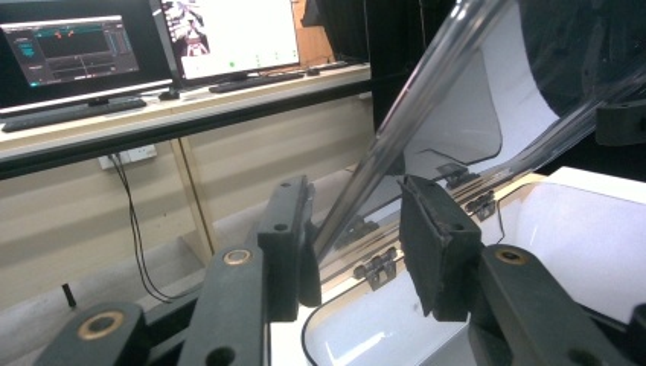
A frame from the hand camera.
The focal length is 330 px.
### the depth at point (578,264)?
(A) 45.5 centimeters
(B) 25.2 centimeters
B

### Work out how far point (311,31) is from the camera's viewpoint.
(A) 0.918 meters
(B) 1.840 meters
B

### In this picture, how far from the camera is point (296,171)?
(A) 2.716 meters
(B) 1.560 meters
B

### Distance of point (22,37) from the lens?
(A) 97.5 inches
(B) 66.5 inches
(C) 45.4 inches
C

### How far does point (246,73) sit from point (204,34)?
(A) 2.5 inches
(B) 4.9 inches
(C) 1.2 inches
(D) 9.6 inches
D

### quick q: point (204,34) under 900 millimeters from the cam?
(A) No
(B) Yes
A

